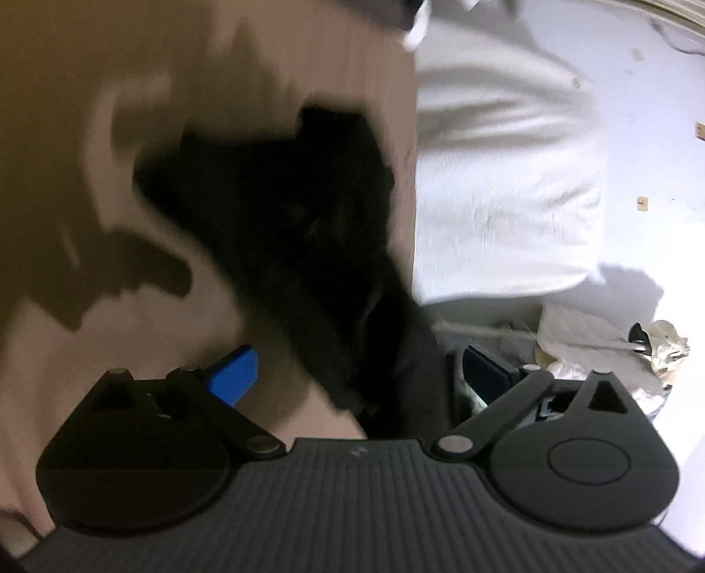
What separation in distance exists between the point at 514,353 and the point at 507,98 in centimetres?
78.8

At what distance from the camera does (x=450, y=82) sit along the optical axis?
29.91 inches

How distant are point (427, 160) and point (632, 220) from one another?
98.7 cm

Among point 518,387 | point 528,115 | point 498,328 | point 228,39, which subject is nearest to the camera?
point 518,387

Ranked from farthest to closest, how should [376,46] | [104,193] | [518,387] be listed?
[376,46] → [104,193] → [518,387]

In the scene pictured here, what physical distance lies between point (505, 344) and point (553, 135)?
26.99 inches

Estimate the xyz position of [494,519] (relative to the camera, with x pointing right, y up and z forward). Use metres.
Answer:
(0.023, -0.040, 0.040)

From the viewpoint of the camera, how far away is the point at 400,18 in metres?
0.31

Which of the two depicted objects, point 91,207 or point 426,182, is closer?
point 91,207

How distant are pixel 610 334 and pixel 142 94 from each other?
1445mm

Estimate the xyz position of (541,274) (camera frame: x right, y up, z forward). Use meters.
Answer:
(0.567, 0.012, 0.896)

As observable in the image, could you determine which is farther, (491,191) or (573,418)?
(491,191)

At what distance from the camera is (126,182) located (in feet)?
0.37

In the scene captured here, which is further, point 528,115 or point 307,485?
point 528,115

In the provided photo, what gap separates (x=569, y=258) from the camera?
2.827 ft

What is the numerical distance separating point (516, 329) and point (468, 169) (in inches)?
26.34

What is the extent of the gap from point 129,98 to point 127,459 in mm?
138

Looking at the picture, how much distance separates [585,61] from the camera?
32.94 inches

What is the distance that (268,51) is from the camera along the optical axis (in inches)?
7.05

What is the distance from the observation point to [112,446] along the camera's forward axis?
49 millimetres

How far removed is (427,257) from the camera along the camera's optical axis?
0.91m

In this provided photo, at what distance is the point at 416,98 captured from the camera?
0.59m

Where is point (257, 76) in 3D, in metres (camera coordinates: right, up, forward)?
(-0.064, 0.130, 0.177)
